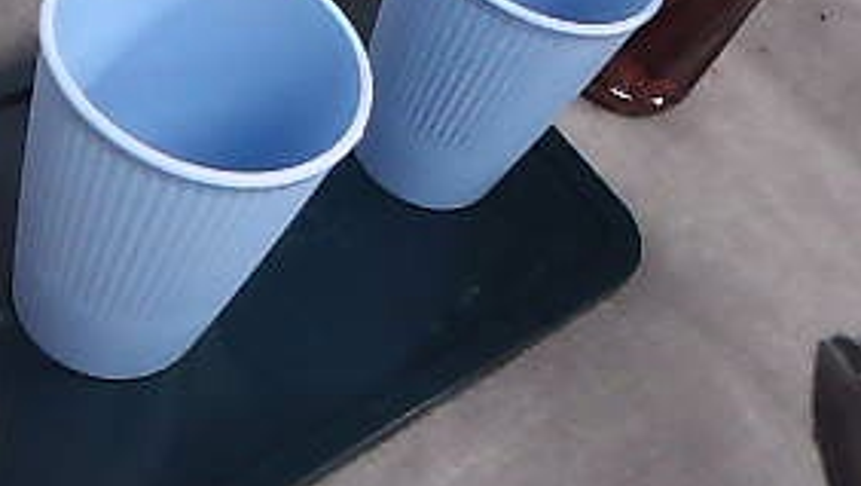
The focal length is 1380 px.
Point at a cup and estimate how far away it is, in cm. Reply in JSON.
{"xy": [203, 74], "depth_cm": 38.6}
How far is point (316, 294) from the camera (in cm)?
43.8
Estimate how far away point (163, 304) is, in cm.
35.9
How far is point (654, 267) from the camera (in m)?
0.504
